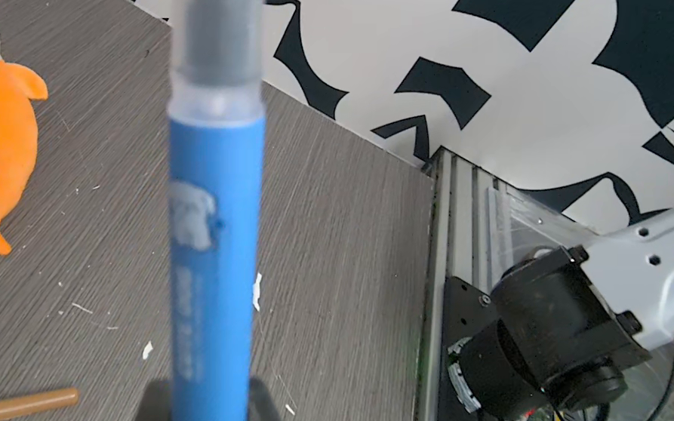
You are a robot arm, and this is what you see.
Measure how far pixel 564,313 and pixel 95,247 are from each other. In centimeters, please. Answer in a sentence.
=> The distance is about 34.5 cm.
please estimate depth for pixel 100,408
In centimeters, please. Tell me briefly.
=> About 33.2 cm.
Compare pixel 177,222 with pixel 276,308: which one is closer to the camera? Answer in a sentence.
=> Pixel 177,222 is in front.
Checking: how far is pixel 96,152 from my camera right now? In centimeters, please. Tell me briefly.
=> Looks like 44.3 cm.
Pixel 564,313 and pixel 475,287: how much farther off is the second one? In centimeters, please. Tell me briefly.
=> 16.9 cm, approximately.
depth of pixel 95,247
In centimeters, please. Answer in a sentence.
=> It's about 39.0 cm away.
